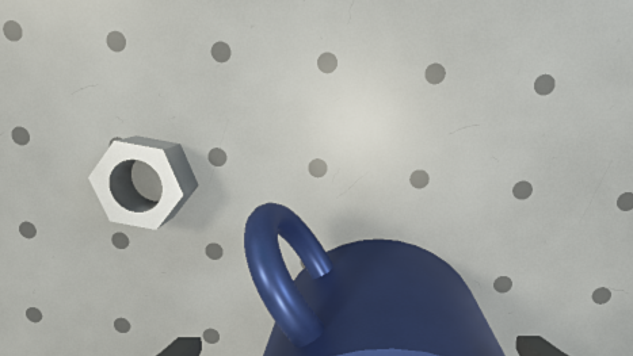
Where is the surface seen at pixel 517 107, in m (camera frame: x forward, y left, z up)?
(0.166, -0.078, 0.027)

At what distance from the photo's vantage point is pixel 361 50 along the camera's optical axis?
0.551 feet

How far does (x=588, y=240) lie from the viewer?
0.571ft

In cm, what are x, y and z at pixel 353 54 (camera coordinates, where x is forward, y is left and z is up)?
(16.9, -1.4, 4.7)

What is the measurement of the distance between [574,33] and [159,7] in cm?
15.6

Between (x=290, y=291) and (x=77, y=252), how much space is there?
0.127m

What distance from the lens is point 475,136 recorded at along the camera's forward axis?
17.0cm

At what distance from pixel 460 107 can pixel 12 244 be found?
20.1cm

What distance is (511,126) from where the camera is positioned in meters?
0.168

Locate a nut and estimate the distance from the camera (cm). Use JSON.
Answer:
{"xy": [124, 190], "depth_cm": 18.0}

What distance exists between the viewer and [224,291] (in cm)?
19.5

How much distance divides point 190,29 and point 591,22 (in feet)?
0.492

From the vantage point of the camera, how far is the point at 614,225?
0.172m

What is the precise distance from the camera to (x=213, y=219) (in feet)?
0.618

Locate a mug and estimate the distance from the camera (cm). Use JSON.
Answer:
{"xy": [373, 322], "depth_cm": 11.8}

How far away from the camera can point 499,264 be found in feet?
0.591
